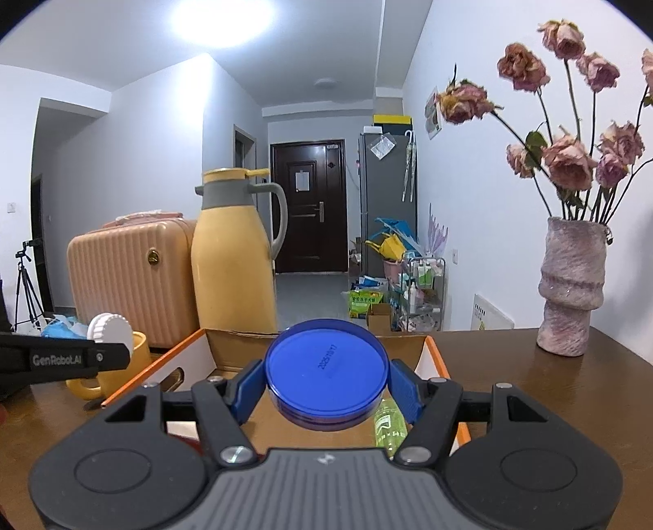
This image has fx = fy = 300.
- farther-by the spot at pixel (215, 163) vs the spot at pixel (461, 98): 2.41 meters.
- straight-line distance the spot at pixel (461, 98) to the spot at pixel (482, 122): 1.18 meters.
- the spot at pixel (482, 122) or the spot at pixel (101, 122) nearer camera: The spot at pixel (482, 122).
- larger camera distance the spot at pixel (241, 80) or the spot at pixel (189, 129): The spot at pixel (241, 80).
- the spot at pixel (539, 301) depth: 0.83 meters.
